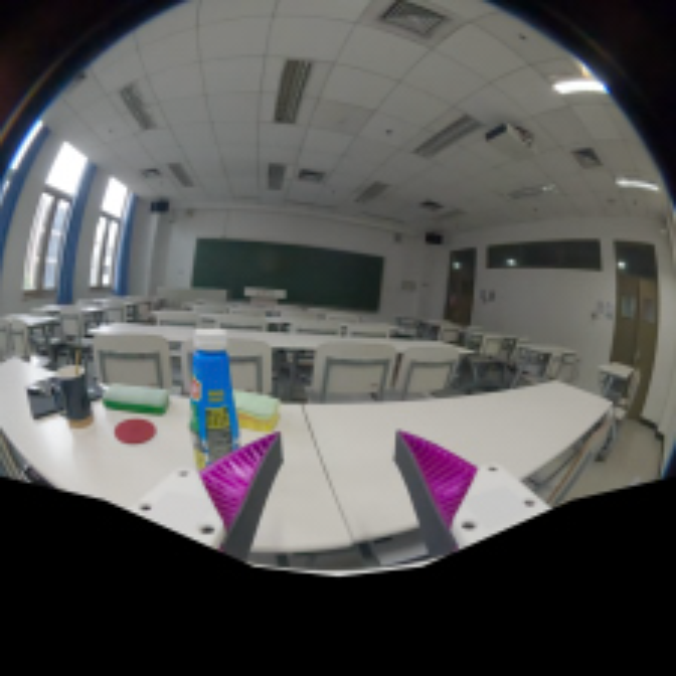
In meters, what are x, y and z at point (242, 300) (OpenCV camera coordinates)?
(-2.182, -0.843, 5.751)

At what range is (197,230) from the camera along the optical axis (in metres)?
5.239

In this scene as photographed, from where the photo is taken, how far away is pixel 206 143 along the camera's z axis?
8.137 feet

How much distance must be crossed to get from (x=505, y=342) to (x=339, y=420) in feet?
13.322

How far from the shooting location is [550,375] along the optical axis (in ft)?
8.528

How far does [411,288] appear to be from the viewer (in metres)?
7.084

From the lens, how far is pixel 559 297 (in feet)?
11.455

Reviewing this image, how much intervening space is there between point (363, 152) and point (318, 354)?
10.307 ft

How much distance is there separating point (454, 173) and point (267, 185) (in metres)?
3.355

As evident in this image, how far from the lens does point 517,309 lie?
455.1 cm

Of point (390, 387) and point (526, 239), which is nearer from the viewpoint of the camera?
point (390, 387)

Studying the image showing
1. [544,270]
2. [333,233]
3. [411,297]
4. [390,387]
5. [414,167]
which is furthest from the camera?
[411,297]

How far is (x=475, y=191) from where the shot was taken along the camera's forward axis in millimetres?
3531

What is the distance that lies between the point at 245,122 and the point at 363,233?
15.243ft

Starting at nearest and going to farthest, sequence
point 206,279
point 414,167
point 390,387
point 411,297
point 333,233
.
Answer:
point 390,387
point 414,167
point 206,279
point 333,233
point 411,297

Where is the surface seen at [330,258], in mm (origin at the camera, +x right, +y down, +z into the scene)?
(-189, -1909, 6198)

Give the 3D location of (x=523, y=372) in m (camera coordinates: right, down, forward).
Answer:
(2.570, 0.495, 2.978)

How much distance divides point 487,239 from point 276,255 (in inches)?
198.90

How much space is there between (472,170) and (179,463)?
4.227 m

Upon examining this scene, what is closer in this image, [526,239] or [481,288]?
[526,239]

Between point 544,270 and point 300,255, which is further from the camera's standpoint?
point 300,255

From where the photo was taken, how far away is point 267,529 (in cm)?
26.7

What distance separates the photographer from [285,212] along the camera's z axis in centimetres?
579.2
